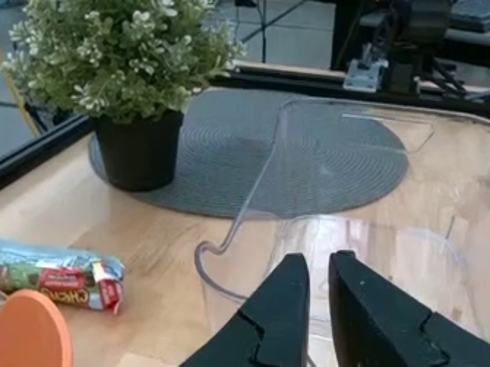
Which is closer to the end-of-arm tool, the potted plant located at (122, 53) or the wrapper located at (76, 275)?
The wrapper is closer.
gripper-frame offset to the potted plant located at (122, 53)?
It's 125 mm to the left, 27 mm up and 279 mm forward.
